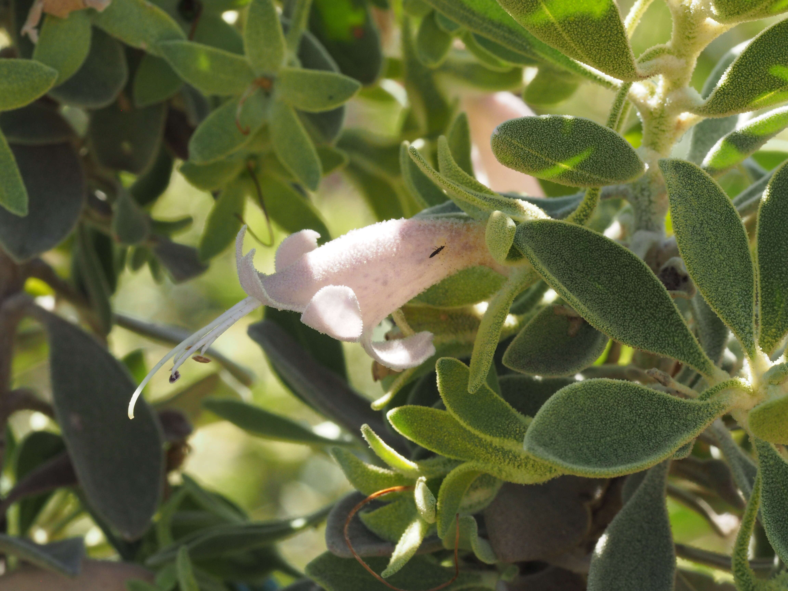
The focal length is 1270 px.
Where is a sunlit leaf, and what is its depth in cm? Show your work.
Pixel: (615, 426)
Opposite edges: (526, 436), (726, 409)
Size in pixels = sqrt((726 - 526)^2 + (436 - 409)^2) = 202 px
Real size ≈ 2.0 cm
Distance = focal length * real size / size in pixels = 1270 * 2.0 / 202 = 12.6 cm
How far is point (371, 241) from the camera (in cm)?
14.4
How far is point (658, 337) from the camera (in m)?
0.14
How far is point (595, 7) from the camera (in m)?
0.13
